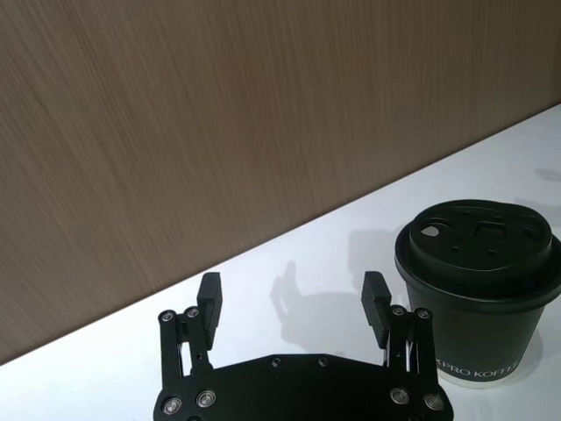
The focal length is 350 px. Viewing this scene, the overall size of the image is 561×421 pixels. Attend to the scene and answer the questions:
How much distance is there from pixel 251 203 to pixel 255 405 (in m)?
0.319

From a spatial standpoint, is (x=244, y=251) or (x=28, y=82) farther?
(x=244, y=251)

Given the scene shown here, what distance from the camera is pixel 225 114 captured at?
349mm

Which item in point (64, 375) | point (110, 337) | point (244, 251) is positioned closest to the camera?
point (64, 375)

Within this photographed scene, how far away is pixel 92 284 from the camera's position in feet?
1.174

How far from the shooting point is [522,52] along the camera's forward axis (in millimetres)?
519

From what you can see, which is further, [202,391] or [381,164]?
[381,164]

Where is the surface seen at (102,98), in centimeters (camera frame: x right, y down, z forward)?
(-15.3, -10.0, 29.4)

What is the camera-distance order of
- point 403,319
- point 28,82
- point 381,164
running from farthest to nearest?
1. point 381,164
2. point 28,82
3. point 403,319

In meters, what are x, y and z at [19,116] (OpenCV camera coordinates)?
(-0.208, -0.079, 0.272)

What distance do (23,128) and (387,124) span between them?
15.51 inches

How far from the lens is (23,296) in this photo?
33.1 centimetres

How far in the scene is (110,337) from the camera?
356mm

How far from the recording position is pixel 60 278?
0.340 meters

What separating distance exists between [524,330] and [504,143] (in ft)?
1.443

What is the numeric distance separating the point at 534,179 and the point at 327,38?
31.4cm

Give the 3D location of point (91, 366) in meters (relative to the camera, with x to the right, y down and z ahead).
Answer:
(-0.181, 0.145, 0.327)

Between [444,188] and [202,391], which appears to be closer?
[202,391]

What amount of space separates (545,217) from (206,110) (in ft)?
1.225

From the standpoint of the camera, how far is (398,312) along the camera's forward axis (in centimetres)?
14.1

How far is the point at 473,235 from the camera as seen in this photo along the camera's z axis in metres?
0.199

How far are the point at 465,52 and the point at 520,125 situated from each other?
0.656ft

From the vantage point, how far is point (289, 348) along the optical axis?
29.8 cm
